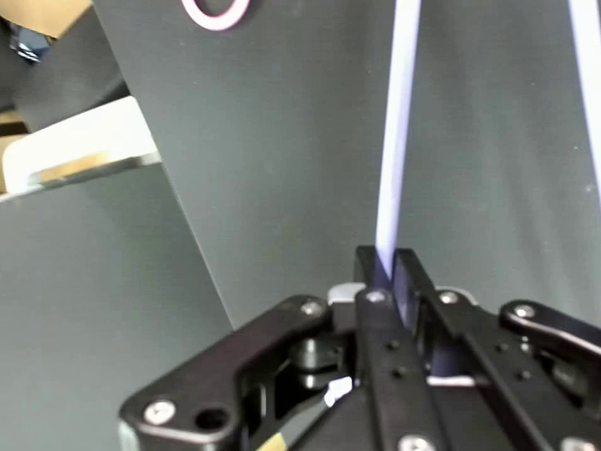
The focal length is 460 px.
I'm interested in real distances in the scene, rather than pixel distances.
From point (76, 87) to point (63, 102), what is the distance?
0.032m

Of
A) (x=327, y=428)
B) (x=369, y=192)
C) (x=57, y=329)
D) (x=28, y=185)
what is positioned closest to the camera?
(x=327, y=428)

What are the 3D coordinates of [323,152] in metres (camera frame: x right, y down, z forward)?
(0.016, -0.048, 0.304)

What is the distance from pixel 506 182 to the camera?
10.35 inches

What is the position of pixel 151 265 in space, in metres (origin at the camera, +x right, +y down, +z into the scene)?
(-0.195, 0.053, 0.603)

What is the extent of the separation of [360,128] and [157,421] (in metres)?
0.237

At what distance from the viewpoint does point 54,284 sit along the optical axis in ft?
1.804

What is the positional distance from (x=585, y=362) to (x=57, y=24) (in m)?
0.831

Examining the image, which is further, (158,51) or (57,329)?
(57,329)

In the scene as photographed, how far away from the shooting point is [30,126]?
615 mm

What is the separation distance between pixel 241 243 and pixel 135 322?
0.995ft

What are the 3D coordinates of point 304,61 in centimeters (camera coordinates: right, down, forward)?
(0.3, -10.4, 29.2)

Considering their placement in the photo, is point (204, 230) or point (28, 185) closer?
point (204, 230)

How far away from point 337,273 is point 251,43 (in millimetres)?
167

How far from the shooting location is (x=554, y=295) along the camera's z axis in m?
0.270

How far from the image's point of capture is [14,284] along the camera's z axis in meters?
0.530

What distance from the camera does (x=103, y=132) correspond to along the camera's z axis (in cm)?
56.2

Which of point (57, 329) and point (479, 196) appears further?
point (57, 329)

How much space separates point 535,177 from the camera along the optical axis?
10.07 inches

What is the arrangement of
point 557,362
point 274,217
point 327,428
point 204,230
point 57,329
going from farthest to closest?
point 57,329 → point 204,230 → point 274,217 → point 557,362 → point 327,428

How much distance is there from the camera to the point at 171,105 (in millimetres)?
345

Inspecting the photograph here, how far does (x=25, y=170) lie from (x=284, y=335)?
2.086 feet

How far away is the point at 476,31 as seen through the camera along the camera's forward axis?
0.248m
